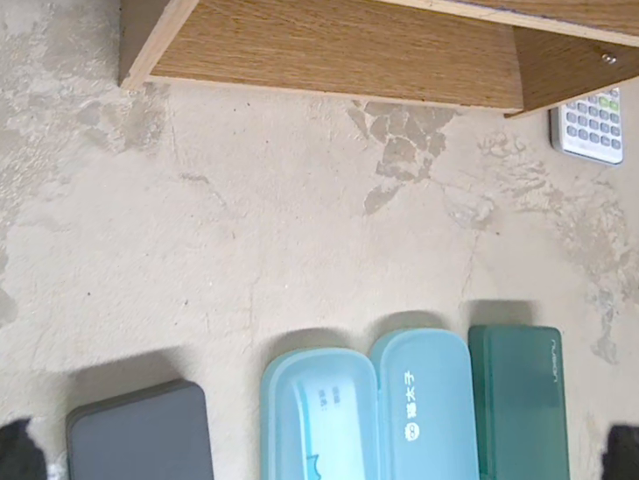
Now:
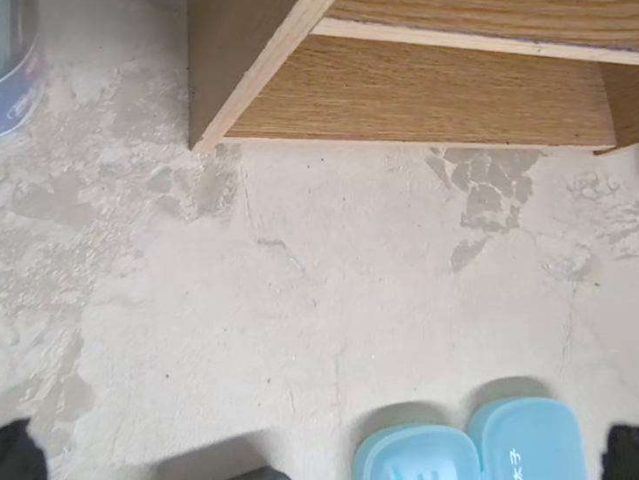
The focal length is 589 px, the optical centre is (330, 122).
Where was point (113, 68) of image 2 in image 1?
[45, 3]
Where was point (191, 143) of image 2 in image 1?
[120, 79]
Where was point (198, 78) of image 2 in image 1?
[128, 17]
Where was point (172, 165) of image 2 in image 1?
[102, 99]
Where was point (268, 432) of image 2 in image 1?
[183, 348]
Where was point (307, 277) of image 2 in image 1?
[227, 211]
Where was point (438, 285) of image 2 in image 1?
[352, 226]
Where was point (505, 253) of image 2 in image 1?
[416, 201]
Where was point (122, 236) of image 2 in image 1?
[49, 163]
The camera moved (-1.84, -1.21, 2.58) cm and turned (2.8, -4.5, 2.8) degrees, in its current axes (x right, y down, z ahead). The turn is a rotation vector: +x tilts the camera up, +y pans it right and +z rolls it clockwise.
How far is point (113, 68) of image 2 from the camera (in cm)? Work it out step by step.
In image 1: (45, 3)
Lens distortion: small, but non-square pixels can throw off triangulation
Depth by eye ≈ 33.3 cm
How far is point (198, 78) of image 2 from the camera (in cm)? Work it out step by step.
In image 1: (128, 17)
Lens distortion: small, but non-square pixels can throw off triangulation
Depth by eye ≈ 32.0 cm
